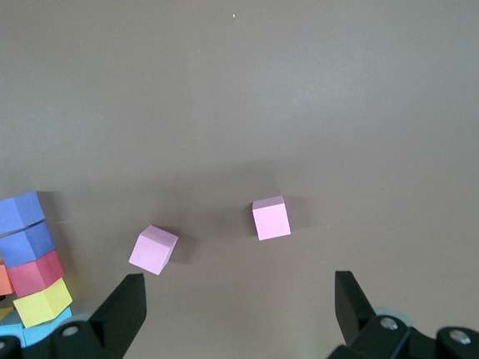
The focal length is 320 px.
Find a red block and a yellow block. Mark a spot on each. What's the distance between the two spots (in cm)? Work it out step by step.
Red block: at (31, 277), depth: about 61.6 cm
Yellow block: at (42, 306), depth: about 61.7 cm
Gap in the image plane: about 6.0 cm
Depth gap = 61.7 - 61.6 = 0.1 cm
Distance = sqrt(gap in the image plane^2 + depth gap^2) = sqrt(6.0^2 + 0.1^2) = 6.0 cm
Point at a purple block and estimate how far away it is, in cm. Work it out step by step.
Pixel: (155, 244)
Edges: (144, 268), (161, 230)
Apparent span = sqrt((161 - 144)^2 + (268 - 230)^2) = 42 px
Physical span: about 7.6 cm
Depth = focal length * physical span / apparent span = 320 * 7.6 / 42 = 57.9 cm
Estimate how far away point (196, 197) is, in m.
0.651
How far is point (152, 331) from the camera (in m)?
0.688
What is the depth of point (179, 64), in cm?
62.0
